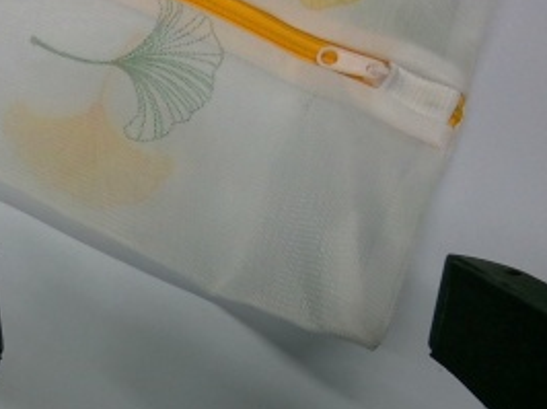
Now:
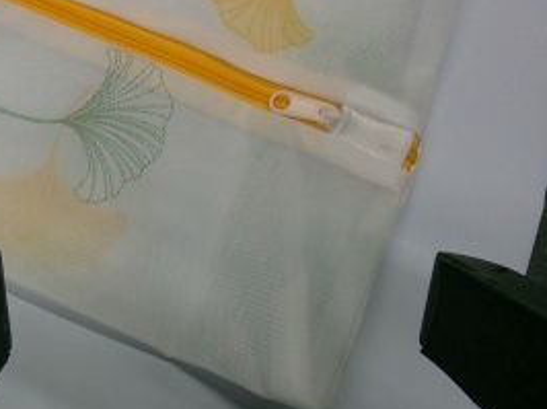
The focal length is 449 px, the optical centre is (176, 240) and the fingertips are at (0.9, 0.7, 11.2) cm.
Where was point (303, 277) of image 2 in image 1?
[352, 221]
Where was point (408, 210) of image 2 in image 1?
[452, 163]
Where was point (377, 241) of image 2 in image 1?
[422, 191]
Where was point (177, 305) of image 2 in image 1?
[225, 243]
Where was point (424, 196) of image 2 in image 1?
[468, 153]
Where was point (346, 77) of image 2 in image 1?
[394, 35]
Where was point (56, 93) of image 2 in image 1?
[107, 36]
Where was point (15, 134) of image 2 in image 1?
[65, 73]
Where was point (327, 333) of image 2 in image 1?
[376, 273]
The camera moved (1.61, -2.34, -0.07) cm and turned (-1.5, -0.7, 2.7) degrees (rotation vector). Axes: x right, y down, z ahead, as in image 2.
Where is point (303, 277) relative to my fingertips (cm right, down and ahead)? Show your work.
Match in image 1: (352, 221)
Lens distortion: small
With the camera's turn undone = (352, 221) rotated by (1.5, 0.7, -2.7) degrees = (357, 201)
Disparity in y = 201 - 277 = -76 px
Pixels from centre = 201 - 240 = -39 px
Depth = (focal length * move down - pixels from centre * move ahead) / disparity = (449 * (-2.34) - (-39) * (-0.07)) / (-76) = (-1050.66 - 2.73) / (-76) = -1053.39 / (-76) = 13.9 cm
Right of the camera = (x - centre x) * depth / focal length = (303 - 176) * 13.9 / 449 = 3.9 cm
Down from the camera = (y - centre y) * depth / focal length = (277 - 240) * 13.9 / 449 = 1.1 cm
Offset = (right, down, depth) - fingertips = (3.9, 1.1, 13.9) - (0.9, 0.7, 11.2) = (3.0, 0.4, 2.7) cm
Would closing now pinch that exact spot? no
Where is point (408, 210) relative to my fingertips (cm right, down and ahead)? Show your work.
Match in image 1: (452, 163)
Lens distortion: small
With the camera's turn undone = (452, 163) rotated by (1.5, 0.7, -2.7) degrees = (457, 137)
Disparity in y = 137 - 210 = -73 px
Pixels from centre = 137 - 240 = -103 px
Depth = (focal length * move down - pixels from centre * move ahead) / disparity = (449 * (-2.34) - (-103) * (-0.07)) / (-73) = (-1050.66 - 7.21) / (-73) = -1057.87 / (-73) = 14.5 cm
Right of the camera = (x - centre x) * depth / focal length = (408 - 176) * 14.5 / 449 = 7.5 cm
Down from the camera = (y - centre y) * depth / focal length = (210 - 240) * 14.5 / 449 = -1.0 cm
Offset = (right, down, depth) - fingertips = (7.5, -1.0, 14.5) - (0.9, 0.7, 11.2) = (6.6, -1.7, 3.3) cm
Would closing now pinch that exact spot? no
